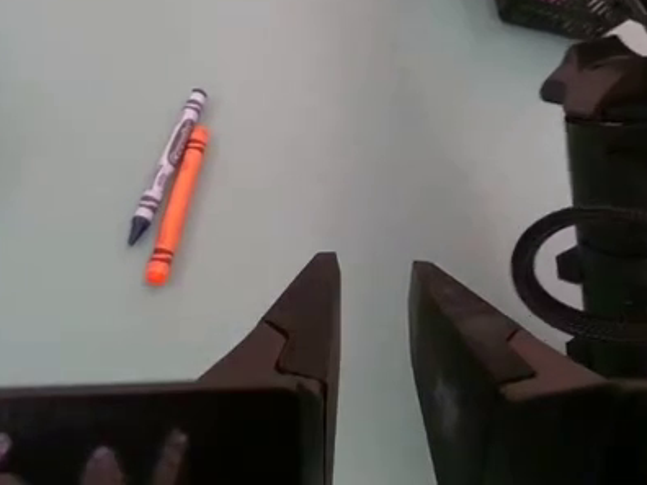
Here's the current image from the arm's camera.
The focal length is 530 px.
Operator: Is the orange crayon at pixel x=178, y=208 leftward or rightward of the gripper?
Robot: left
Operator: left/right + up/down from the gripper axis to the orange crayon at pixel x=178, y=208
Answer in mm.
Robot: 80 to the left and 35 down
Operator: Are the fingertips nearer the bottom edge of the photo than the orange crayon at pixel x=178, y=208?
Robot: yes
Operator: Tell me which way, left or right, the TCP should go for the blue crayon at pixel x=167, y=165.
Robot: left
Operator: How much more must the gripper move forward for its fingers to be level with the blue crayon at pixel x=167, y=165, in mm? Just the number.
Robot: 145
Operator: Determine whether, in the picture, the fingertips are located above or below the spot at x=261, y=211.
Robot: below
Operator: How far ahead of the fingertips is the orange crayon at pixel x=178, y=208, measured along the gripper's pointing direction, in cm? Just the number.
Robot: 12.9
